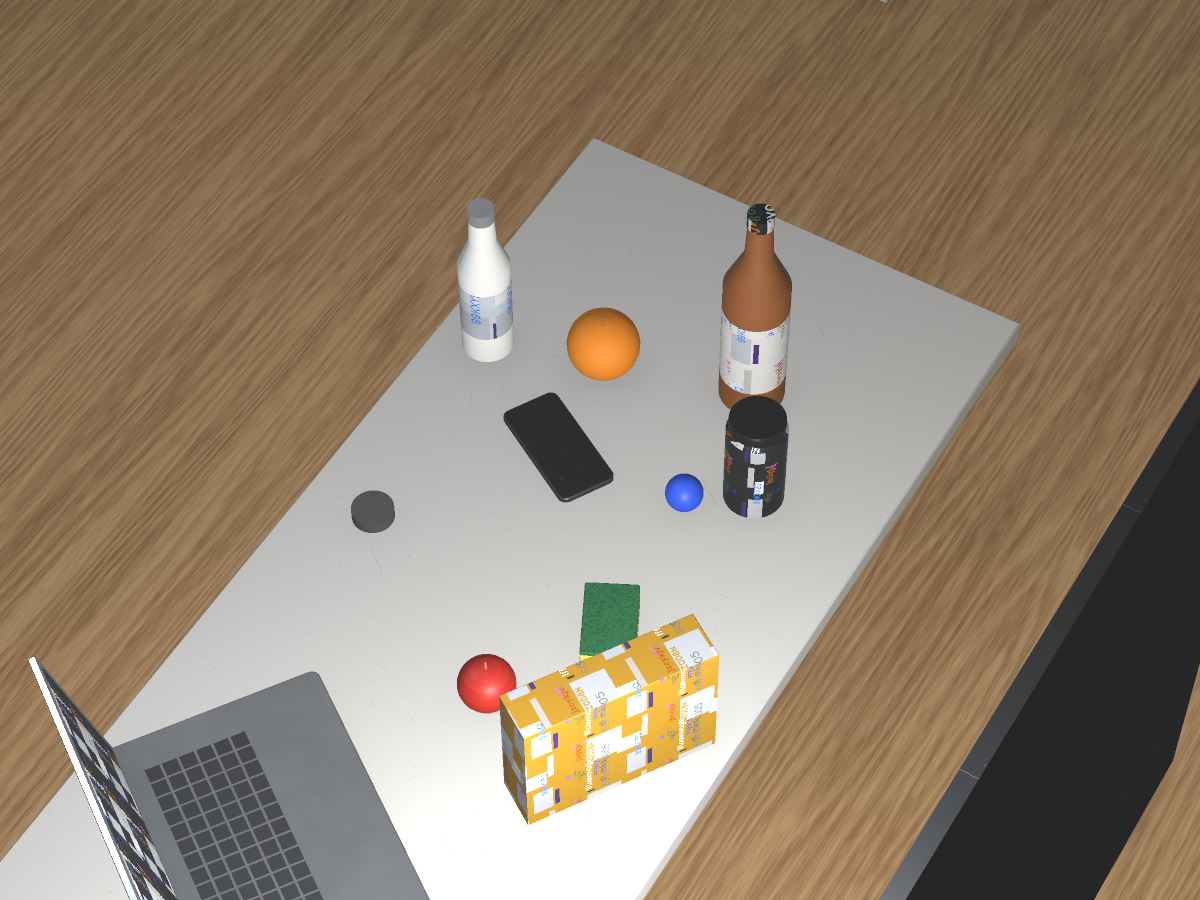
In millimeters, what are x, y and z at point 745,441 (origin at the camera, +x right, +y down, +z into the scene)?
(156, -9, 3237)

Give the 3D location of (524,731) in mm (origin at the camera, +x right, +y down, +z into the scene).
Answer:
(-74, 277, 2981)

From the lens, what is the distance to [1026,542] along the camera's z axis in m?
4.217

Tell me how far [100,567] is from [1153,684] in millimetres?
1508

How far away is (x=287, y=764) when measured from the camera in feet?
10.308

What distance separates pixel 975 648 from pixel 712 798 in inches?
17.01

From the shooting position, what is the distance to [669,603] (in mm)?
3277

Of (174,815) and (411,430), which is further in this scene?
(411,430)

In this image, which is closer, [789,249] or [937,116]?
[789,249]

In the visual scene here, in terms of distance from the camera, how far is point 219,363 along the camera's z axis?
442.0cm

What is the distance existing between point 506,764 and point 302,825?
0.218 m

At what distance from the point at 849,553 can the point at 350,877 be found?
0.666 metres

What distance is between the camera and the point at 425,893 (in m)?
3.049

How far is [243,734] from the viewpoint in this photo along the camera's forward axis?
124.54 inches

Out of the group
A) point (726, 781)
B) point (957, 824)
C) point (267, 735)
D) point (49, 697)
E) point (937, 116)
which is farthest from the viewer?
point (937, 116)

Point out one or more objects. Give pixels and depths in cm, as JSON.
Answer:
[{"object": "box", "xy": [609, 718], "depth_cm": 302.5}, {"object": "bottle", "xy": [485, 288], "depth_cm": 337.9}]

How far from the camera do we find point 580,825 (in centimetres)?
311.0

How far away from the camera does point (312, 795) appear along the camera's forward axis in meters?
3.119
